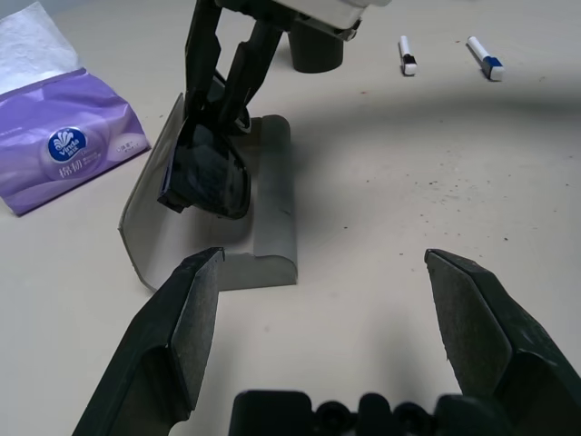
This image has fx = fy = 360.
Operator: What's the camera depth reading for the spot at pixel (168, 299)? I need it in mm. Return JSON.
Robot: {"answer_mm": 87}
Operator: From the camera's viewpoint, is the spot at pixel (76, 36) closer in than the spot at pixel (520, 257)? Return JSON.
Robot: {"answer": false}
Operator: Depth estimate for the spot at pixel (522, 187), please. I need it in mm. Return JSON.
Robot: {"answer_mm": 228}
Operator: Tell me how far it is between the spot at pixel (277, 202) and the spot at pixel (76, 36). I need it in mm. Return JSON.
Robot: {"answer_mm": 731}
